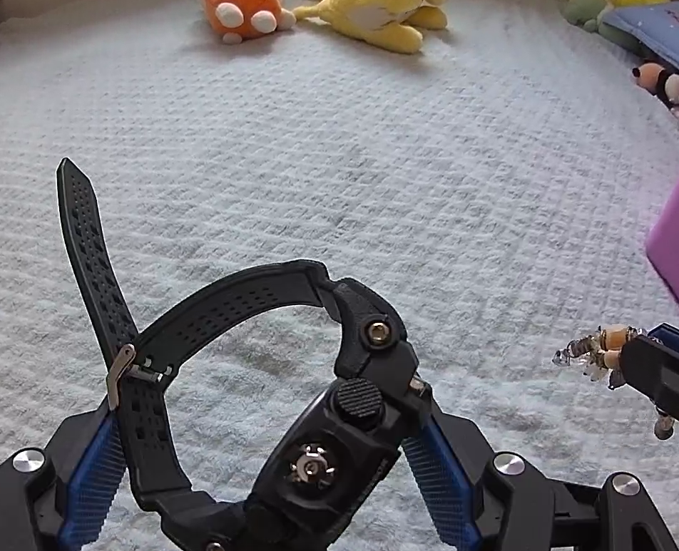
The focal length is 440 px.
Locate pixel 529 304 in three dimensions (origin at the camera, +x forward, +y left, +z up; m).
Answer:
(0.310, -0.145, -0.022)

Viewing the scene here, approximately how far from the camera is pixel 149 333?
0.299 feet

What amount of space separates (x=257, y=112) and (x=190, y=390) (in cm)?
29.8

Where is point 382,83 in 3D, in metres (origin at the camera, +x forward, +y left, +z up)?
(0.499, -0.059, 0.233)

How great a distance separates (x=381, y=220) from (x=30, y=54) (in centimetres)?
65.0

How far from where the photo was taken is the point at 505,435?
0.24m

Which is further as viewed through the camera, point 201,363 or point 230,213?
point 230,213

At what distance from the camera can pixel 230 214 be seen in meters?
0.33

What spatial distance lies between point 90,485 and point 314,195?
12.10 inches

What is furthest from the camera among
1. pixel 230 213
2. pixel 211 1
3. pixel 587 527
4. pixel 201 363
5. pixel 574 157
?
pixel 211 1

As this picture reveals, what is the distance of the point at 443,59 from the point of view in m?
0.57

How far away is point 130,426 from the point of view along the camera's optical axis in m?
0.09

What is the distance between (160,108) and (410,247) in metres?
0.31

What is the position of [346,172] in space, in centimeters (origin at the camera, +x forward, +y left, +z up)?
(38.0, -0.7, 9.1)

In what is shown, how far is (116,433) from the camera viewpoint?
87 millimetres

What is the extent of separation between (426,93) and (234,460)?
1.483 feet

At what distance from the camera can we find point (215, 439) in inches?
8.90

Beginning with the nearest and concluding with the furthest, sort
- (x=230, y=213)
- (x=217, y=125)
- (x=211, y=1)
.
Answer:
1. (x=230, y=213)
2. (x=217, y=125)
3. (x=211, y=1)

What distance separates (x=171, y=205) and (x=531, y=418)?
0.31 m

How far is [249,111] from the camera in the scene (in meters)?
0.42

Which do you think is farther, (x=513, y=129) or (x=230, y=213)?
(x=513, y=129)

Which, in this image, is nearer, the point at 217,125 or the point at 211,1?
the point at 217,125

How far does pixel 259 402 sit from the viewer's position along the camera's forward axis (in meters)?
0.24
